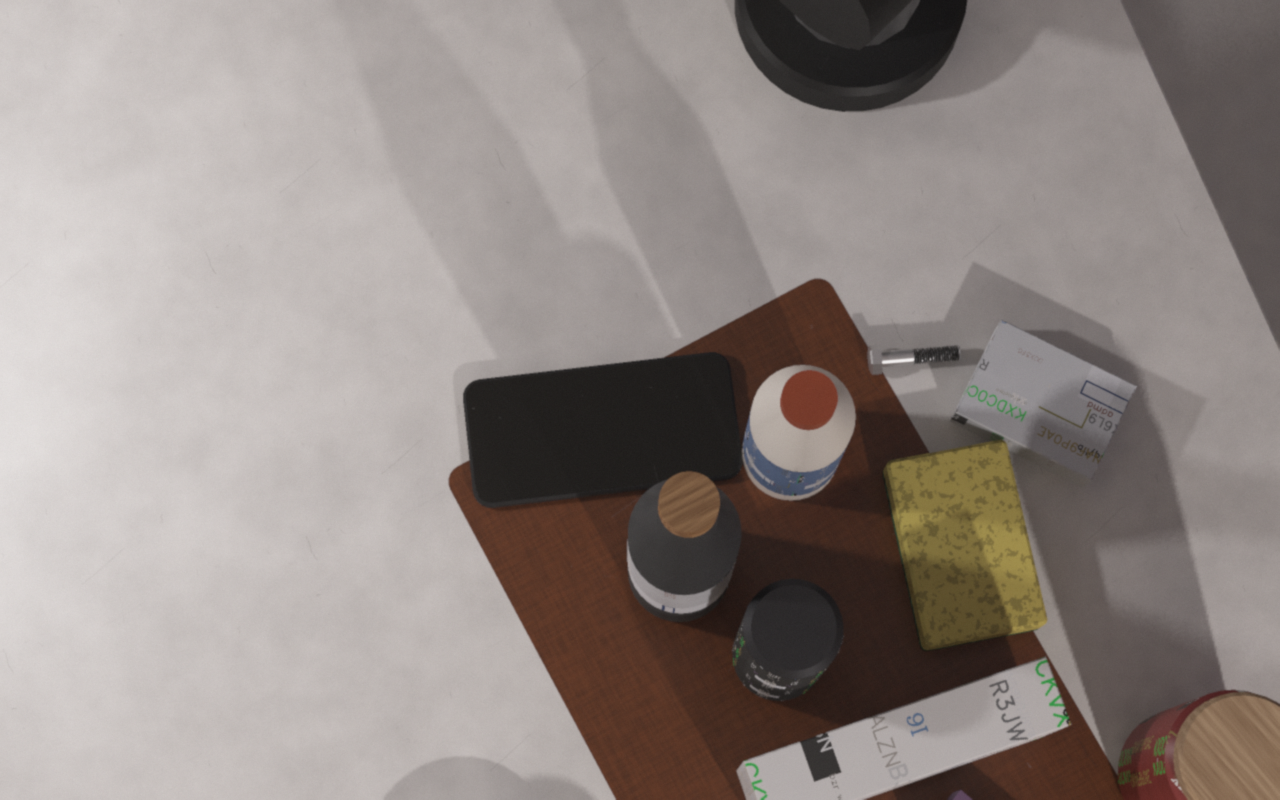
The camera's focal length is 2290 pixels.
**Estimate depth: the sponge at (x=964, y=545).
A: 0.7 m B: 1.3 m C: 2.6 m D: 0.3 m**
B

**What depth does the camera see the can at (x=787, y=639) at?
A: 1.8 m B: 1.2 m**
B

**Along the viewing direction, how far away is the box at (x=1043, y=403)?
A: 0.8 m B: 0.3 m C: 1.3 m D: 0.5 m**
C

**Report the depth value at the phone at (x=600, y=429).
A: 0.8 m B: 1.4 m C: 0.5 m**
B

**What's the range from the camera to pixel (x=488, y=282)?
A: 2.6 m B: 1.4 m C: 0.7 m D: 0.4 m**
B

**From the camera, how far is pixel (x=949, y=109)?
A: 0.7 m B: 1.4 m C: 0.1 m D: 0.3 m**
B

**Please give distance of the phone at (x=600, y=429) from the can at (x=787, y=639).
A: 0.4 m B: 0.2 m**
B

